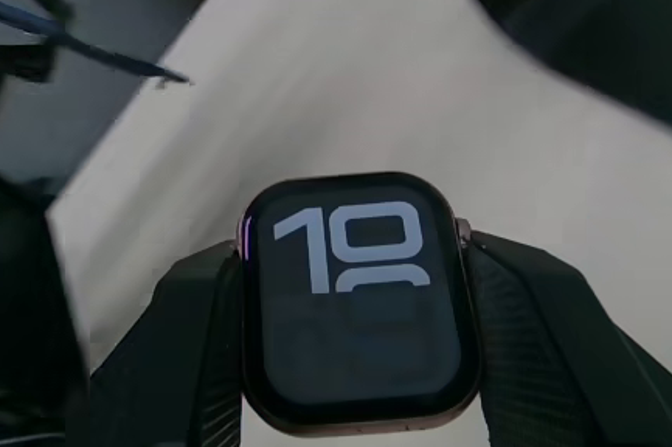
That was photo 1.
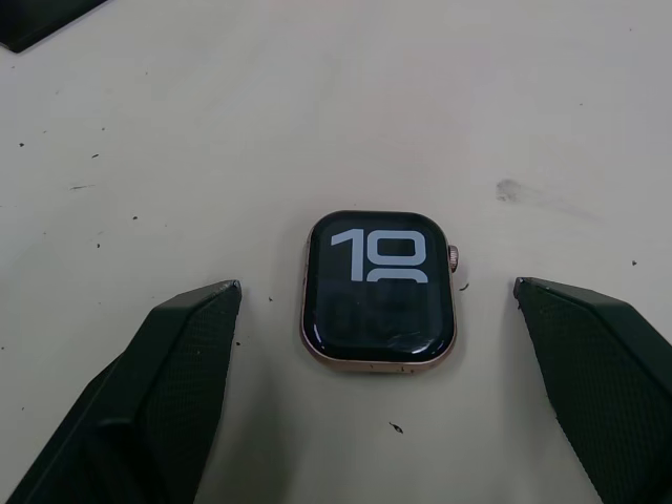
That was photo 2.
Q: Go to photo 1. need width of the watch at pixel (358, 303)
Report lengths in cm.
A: 3.3
